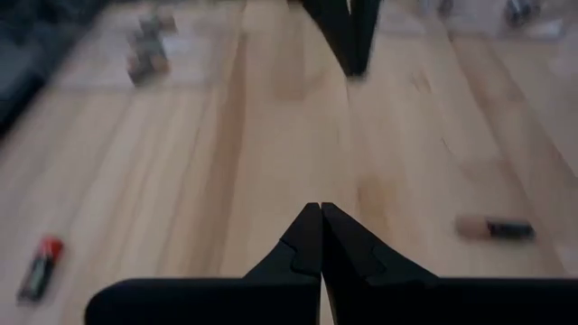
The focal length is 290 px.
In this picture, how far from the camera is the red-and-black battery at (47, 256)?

Maybe 23.1 cm.

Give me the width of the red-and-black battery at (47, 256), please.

About 1.6 cm, judging by the image.

